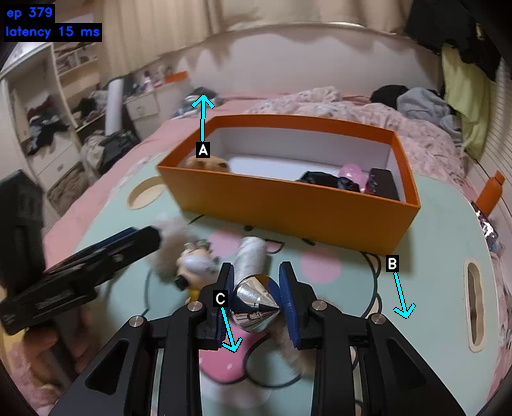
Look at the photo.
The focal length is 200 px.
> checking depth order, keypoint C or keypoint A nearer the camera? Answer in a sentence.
Keypoint C and keypoint A differ in depth, and the closer of them is keypoint C.
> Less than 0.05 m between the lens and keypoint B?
nope
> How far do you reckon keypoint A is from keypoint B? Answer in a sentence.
The 3D distance between keypoint A and keypoint B comes to 1.645 m.
